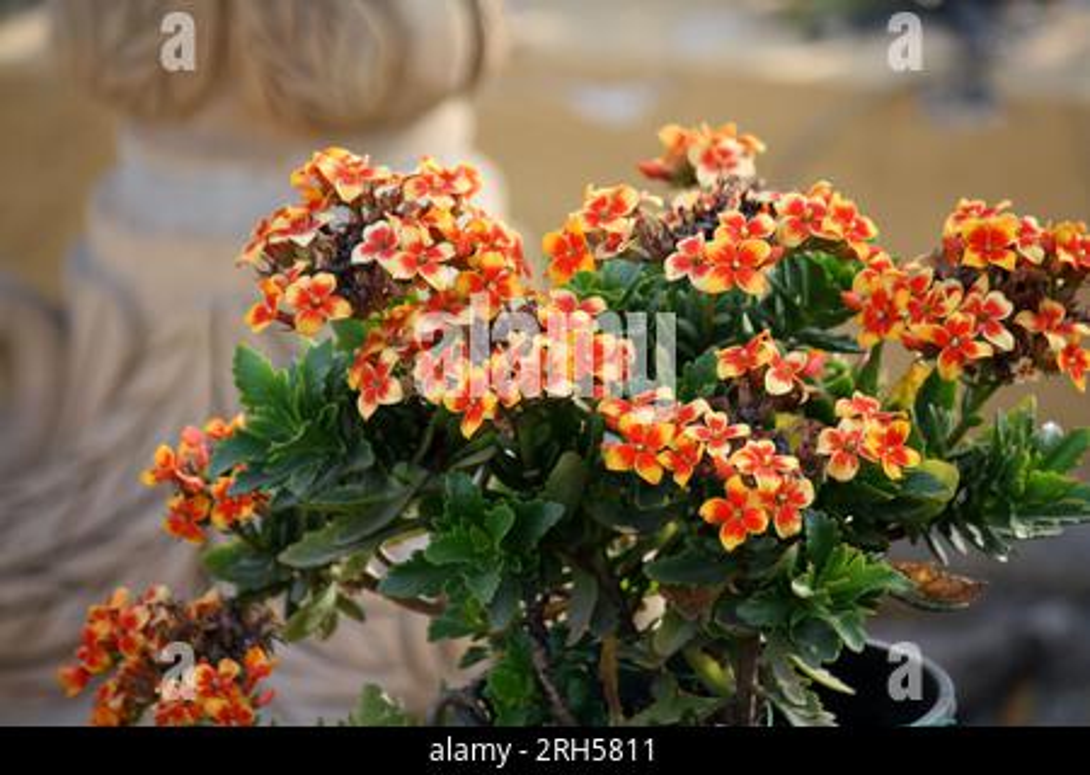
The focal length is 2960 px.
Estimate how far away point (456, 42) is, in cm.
96.2
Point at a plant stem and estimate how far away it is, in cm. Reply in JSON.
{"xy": [543, 664], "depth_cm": 70.6}
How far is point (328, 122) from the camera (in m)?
0.96
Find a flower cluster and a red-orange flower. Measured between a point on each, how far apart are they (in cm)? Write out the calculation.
Flower cluster: pixel (708, 224), depth ≈ 69.0 cm
Red-orange flower: pixel (735, 267), depth ≈ 66.6 cm
Difference in the image plane ≈ 1.2 cm
Depth difference = 69.0 - 66.6 = 2.4 cm
Distance = √(difference in the image plane² + depth difference²) = √(1.2² + 2.4²) = 2.7 cm
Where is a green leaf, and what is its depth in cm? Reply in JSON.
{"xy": [352, 529], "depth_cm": 68.3}
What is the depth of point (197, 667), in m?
0.72
